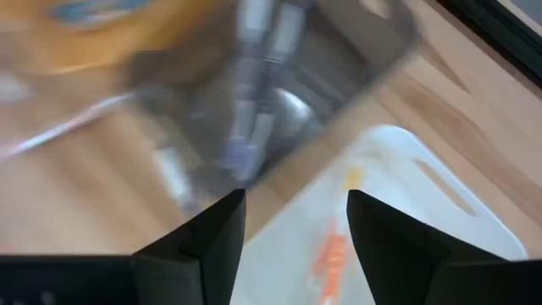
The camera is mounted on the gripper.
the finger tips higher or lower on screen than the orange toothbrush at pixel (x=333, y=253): higher
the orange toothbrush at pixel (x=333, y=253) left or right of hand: right
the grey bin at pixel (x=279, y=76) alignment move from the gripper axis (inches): left 0.1 and up 1.3
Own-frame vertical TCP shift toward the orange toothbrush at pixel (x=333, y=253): down
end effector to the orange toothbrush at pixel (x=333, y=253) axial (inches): 4.4
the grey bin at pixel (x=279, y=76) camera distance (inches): 10.4
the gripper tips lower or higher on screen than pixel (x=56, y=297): higher
